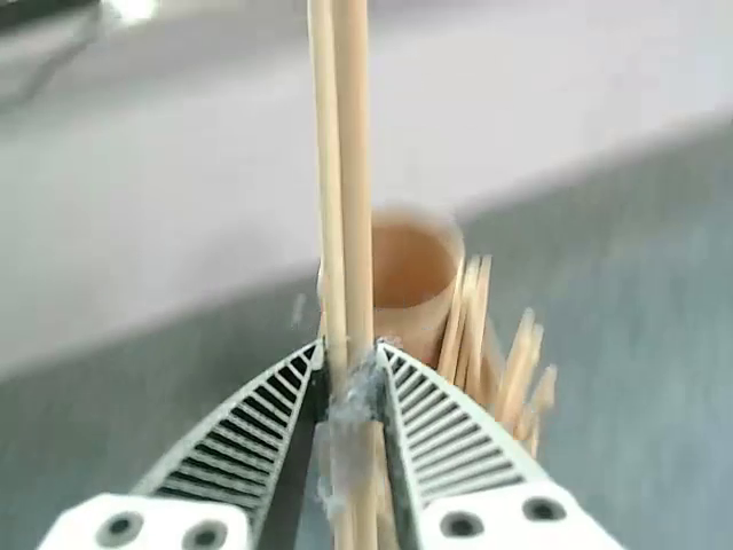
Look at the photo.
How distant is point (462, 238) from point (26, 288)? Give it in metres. 0.396 metres
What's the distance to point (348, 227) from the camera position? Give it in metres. 0.117 metres
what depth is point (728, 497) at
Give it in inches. 13.1 inches
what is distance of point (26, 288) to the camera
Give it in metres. 0.448 metres
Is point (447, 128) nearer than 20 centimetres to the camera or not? No
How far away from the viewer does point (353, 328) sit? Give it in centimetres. 12.6 centimetres
